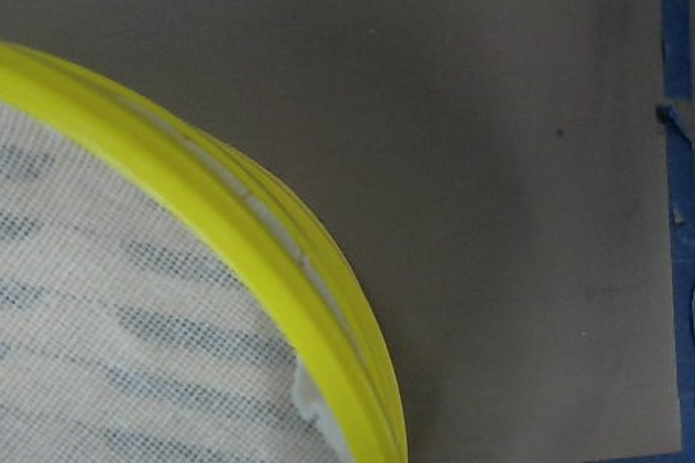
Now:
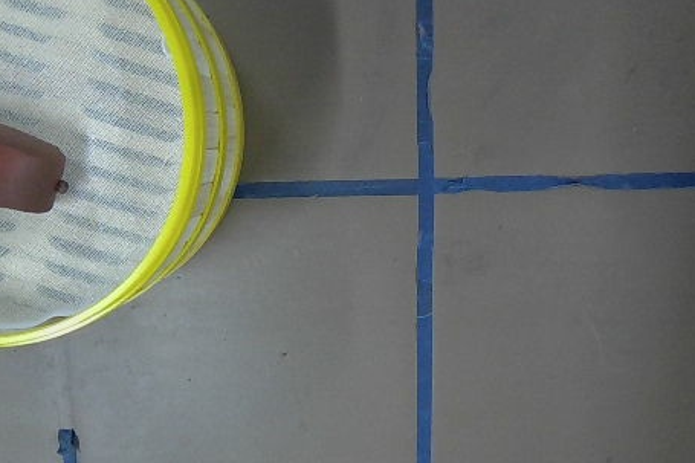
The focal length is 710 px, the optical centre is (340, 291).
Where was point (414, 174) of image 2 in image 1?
[675, 446]
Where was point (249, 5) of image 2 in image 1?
[391, 196]
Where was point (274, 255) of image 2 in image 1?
out of view
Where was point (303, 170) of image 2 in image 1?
[491, 454]
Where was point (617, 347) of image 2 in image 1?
out of view
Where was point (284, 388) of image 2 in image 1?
out of view
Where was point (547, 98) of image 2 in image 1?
out of view
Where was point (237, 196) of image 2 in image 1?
out of view
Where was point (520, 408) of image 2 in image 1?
out of view
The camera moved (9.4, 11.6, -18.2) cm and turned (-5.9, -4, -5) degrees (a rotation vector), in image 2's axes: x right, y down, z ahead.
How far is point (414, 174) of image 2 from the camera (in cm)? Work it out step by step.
In image 1: (675, 446)
Lens distortion: small
Without the rotation = (675, 446) rotated by (5.9, 4, 5) degrees = (718, 406)
Disparity in x = 718 − 414 = 304 px
Pixels from centre = 718 − 340 = 378 px
Depth = (focal length × move right − pixels from centre × move ahead) / disparity = (710 × 9.4 − 378 × (-18.2)) / 304 = (6674 − (-6879.6)) / 304 = 13553.6 / 304 = 44.6 cm
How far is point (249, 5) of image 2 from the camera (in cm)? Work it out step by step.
In image 1: (391, 196)
Lens distortion: small
Without the rotation = (391, 196) rotated by (5.9, 4, 5) degrees = (454, 126)
Disparity in x = 454 − 249 = 205 px
Pixels from centre = 454 − 340 = 114 px
Depth = (focal length × move right − pixels from centre × move ahead) / disparity = (710 × 9.4 − 114 × (-18.2)) / 205 = (6674 − (-2074.8)) / 205 = 8748.8 / 205 = 42.7 cm
